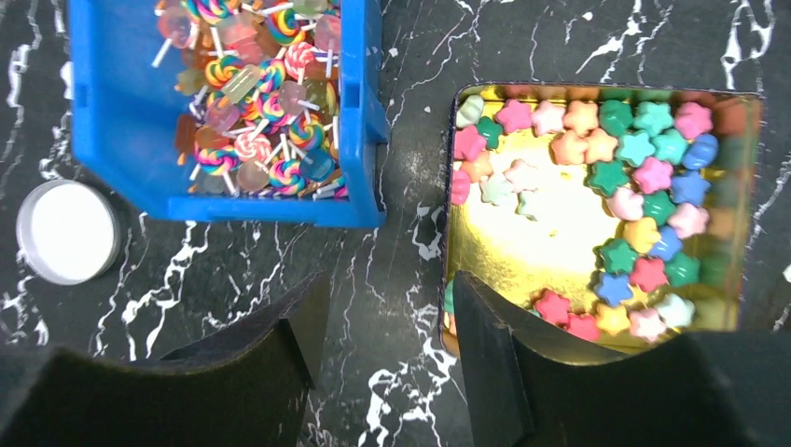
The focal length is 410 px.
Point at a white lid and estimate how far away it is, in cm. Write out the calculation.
Position in the image: (68, 231)
Endpoints: (43, 184), (91, 278)
Size in the image = sqrt((91 - 43)^2 + (278 - 184)^2) = 106 px
Physical size: about 8.6 cm
Depth = focal length * physical size / size in the image = 410 * 8.6 / 106 = 33.3 cm
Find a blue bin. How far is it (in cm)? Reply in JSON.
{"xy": [120, 120], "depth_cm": 22.3}
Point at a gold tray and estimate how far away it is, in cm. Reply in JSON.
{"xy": [561, 251], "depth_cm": 28.6}
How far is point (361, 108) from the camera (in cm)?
18.9
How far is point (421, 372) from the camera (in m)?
0.31
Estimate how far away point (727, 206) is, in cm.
24.5
